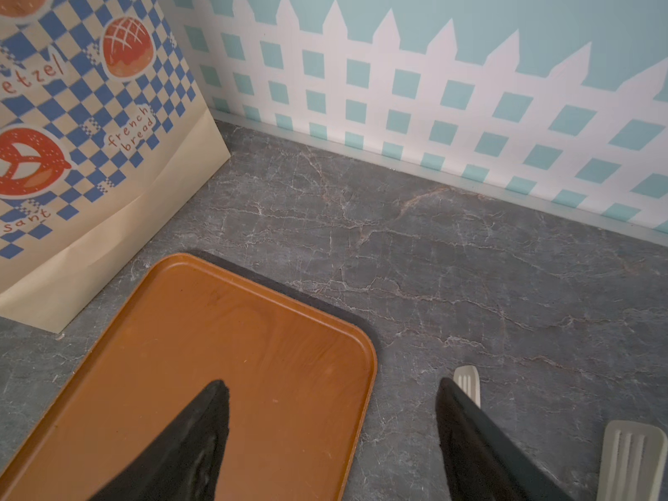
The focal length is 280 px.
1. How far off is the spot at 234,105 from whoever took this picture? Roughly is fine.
Approx. 46 cm
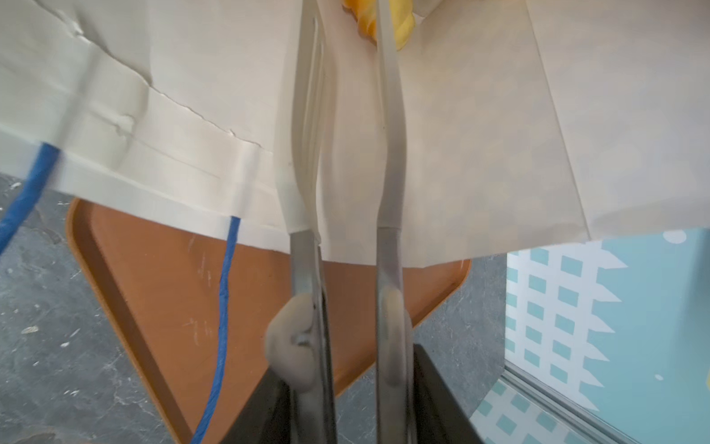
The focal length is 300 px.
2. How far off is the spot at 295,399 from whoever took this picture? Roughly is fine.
Approx. 8 cm
